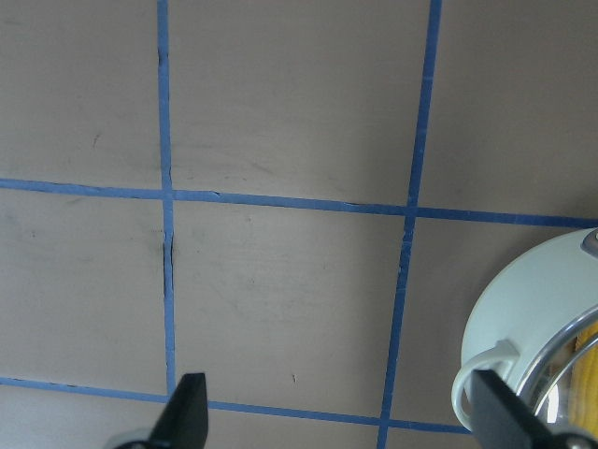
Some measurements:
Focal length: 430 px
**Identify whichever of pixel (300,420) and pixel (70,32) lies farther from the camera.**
pixel (300,420)

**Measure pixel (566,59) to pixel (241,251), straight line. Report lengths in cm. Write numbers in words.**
thirty-four centimetres

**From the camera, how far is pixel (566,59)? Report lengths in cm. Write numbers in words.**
thirty-seven centimetres

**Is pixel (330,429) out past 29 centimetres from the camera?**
yes

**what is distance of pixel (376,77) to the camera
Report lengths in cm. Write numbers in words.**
thirty-eight centimetres

